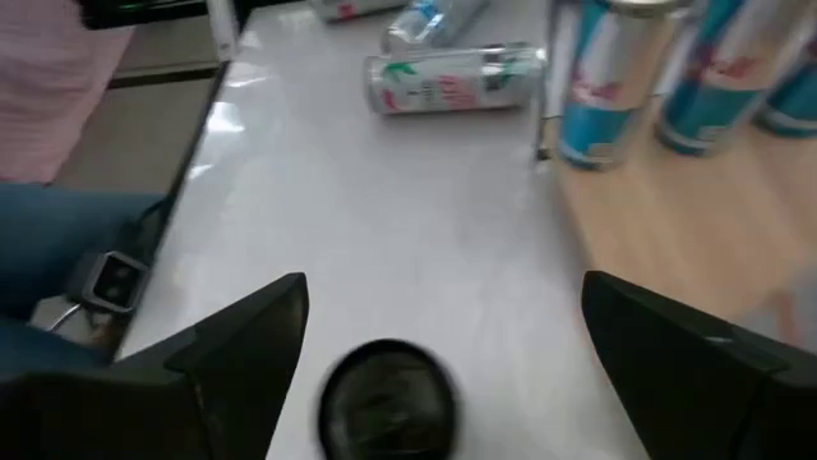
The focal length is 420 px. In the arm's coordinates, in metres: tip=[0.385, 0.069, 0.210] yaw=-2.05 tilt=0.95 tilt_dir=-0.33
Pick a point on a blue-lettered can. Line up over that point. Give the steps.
Blue-lettered can: at (628, 27)
Going straight down, the gripper lands at: (480, 421)
Offset right in the image ≈ 0.095 m
Offset up in the image ≈ 0.153 m
Image right, in the arm's axes = (cos(yaw), sin(yaw)) = (cos(-2.05), sin(-2.05)) = (-0.461, -0.887)
Image up, in the arm's axes = (-sin(yaw), cos(yaw)) = (0.887, -0.461)
Move = offset right · image right + offset up · image up = 0.095 · (-0.461, -0.887) + 0.153 · (0.887, -0.461) = (0.092, -0.155) m
Target = tip + move = (0.385, 0.069) + (0.092, -0.155) = (0.477, -0.086) m
Distance to move = √(0.092² + (-0.155)²) = 0.180 m
Lined up already (within 0.02 m)? 0.180 ≥ 0.02, so no
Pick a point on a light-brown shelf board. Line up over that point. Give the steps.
Light-brown shelf board: at (696, 225)
Going straight down, the gripper lands at: (480, 421)
Offset right in the image ≈ 0.154 m
Offset up in the image ≈ 0.108 m
Image right, in the arm's axes = (cos(yaw), sin(yaw)) = (cos(-2.05), sin(-2.05)) = (-0.461, -0.887)
Image up, in the arm's axes = (-sin(yaw), cos(yaw)) = (0.887, -0.461)
Move = offset right · image right + offset up · image up = 0.154 · (-0.461, -0.887) + 0.108 · (0.887, -0.461) = (0.025, -0.186) m
Target = tip + move = (0.385, 0.069) + (0.025, -0.186) = (0.410, -0.117) m
Distance to move = √(0.025² + (-0.186)²) = 0.188 m
Lined up already (within 0.02 m)? 0.188 ≥ 0.02, so no
